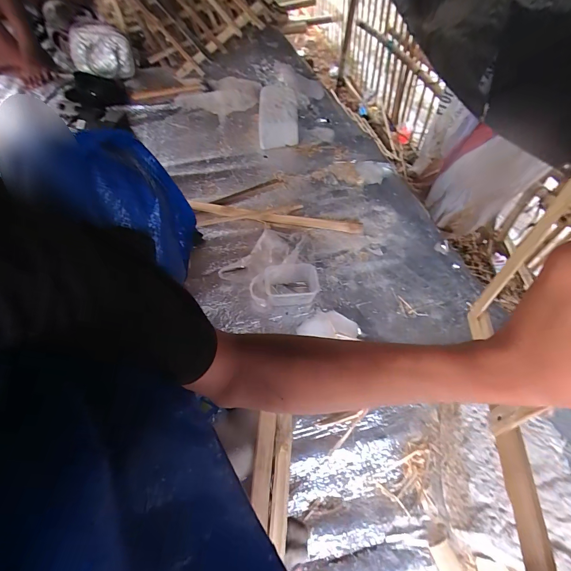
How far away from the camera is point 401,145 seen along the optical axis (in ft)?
5.869

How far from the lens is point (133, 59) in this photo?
1139 millimetres

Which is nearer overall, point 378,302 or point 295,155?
point 378,302

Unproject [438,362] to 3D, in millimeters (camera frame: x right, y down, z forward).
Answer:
(104, 52, 218)

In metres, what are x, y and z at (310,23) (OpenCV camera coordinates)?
(0.176, -1.841, 2.241)

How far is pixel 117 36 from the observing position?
1.059 metres

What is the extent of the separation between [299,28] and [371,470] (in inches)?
100.50

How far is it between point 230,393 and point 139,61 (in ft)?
4.361

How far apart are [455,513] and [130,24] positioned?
5.635ft

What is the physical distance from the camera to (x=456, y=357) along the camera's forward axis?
0.211 meters

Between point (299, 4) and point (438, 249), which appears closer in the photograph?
point (438, 249)

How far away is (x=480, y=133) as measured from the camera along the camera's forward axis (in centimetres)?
112.6

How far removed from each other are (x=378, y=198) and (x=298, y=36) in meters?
2.089

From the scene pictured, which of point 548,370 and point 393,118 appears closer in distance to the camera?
point 548,370

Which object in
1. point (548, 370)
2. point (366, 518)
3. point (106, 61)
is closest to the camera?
point (548, 370)

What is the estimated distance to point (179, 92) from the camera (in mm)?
1106

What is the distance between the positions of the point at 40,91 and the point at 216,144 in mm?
706

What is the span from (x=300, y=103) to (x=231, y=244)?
591 millimetres

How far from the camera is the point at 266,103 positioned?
0.919 metres

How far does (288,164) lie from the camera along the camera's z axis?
0.901 m

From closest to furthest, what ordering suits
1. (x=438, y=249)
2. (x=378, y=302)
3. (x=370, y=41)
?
(x=378, y=302) → (x=438, y=249) → (x=370, y=41)

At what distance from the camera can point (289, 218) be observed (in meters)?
0.772

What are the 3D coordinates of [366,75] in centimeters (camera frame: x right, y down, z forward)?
(55.5, -144.6, 219.3)
